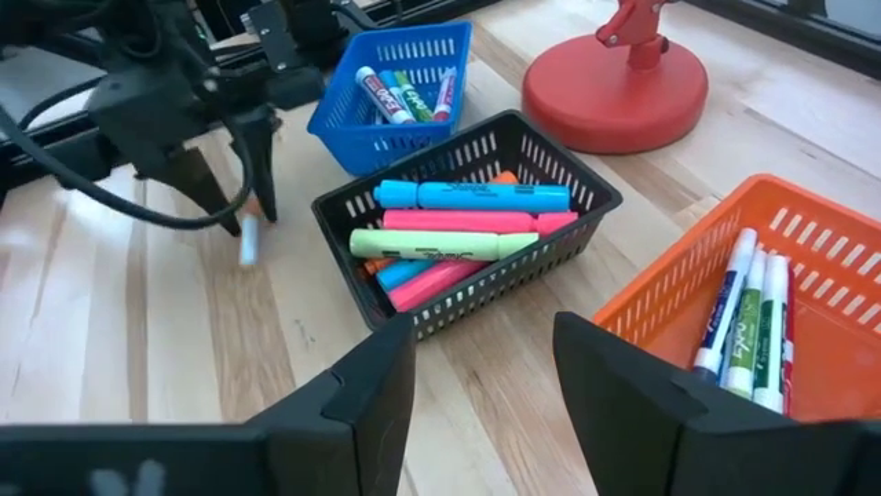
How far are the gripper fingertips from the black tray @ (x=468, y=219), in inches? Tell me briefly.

About 6.8 inches.

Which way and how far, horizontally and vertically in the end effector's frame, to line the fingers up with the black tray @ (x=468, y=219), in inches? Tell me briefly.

Move the gripper 0.2 inches right and 1.0 inches down.

